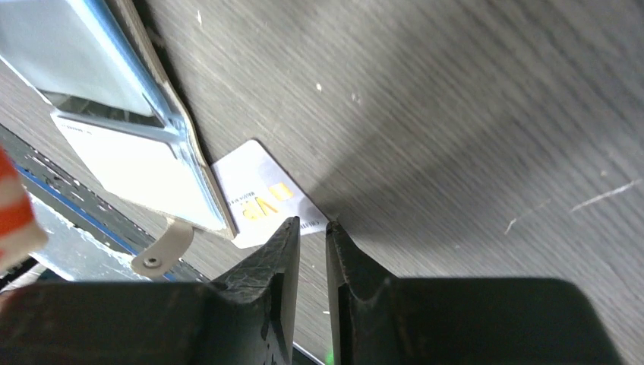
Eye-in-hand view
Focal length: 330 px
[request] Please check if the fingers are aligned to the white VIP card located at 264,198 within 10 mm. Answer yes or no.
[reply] no
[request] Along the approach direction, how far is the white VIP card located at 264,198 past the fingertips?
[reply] about 1.6 cm
